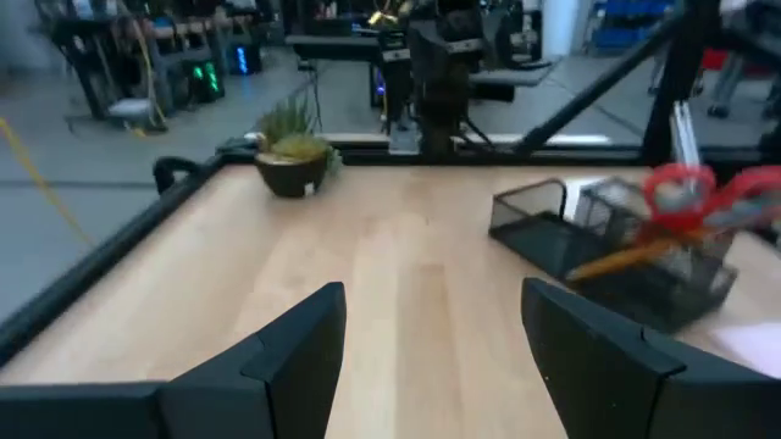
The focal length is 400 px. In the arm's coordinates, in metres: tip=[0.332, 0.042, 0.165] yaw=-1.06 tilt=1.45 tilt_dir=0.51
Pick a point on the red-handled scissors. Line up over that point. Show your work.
Red-handled scissors: at (708, 196)
Going straight down, the gripper lands: below the image
Gap right in the image ~ 0.219 m
Gap up in the image ~ 0.173 m
Image right, in the arm's axes = (cos(yaw), sin(yaw)) = (cos(-1.06), sin(-1.06)) = (0.489, -0.872)
Image up, in the arm's axes = (-sin(yaw), cos(yaw)) = (0.872, 0.489)
Move = gap right * image right + gap up * image up = 0.219 * (0.489, -0.872) + 0.173 * (0.872, 0.489) = (0.258, -0.106) m
Target = tip + move = (0.332, 0.042) + (0.258, -0.106) = (0.590, -0.064) m
Distance to move = sqrt(0.258**2 + (-0.106)**2) = 0.279 m
Lined up before moving (within 0.02 m)? 0.279 >= 0.02, so no
